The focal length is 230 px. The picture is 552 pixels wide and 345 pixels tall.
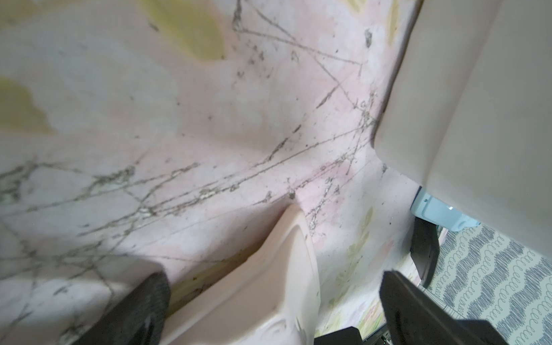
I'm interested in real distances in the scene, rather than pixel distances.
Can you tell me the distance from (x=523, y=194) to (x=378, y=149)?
74 mm

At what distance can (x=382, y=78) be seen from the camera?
144mm

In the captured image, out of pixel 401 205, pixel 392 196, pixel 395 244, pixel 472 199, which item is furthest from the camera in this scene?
pixel 395 244

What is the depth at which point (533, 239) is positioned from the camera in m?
0.103

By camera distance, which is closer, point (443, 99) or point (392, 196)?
point (443, 99)

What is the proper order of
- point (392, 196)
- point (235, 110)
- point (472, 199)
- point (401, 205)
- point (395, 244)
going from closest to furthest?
point (235, 110) < point (472, 199) < point (392, 196) < point (401, 205) < point (395, 244)

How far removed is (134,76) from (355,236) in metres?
0.208

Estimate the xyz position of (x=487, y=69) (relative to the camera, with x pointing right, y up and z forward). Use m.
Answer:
(0.102, 0.047, 0.107)

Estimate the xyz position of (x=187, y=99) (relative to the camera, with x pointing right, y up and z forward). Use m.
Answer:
(-0.030, 0.024, 0.076)

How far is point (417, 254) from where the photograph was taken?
14.30 inches

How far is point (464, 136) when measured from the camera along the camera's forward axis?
0.116 meters

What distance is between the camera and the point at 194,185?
0.298 ft

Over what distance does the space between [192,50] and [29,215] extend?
64mm

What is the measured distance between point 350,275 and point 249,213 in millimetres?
185

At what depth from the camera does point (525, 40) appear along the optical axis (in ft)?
0.312

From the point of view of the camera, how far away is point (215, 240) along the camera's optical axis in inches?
4.31

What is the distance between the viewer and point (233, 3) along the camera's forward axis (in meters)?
0.072

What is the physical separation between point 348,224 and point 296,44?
14.8 cm

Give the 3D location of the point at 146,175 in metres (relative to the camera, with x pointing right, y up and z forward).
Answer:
(-0.045, -0.001, 0.078)

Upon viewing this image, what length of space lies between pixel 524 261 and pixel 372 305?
49.7 centimetres

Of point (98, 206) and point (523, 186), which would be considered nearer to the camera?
point (98, 206)

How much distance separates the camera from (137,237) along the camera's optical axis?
0.085 meters

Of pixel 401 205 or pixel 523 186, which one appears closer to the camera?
pixel 523 186
